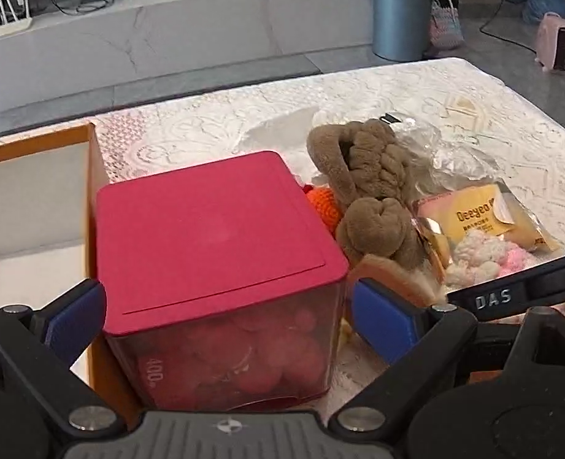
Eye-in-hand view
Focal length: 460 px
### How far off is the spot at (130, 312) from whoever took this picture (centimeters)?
19.7 cm

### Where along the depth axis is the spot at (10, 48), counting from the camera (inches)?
57.1 in

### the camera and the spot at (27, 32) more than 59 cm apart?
yes

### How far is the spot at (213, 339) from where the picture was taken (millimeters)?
213 mm

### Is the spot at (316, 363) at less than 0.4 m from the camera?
yes

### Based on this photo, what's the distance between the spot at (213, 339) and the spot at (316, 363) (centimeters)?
7.6 cm

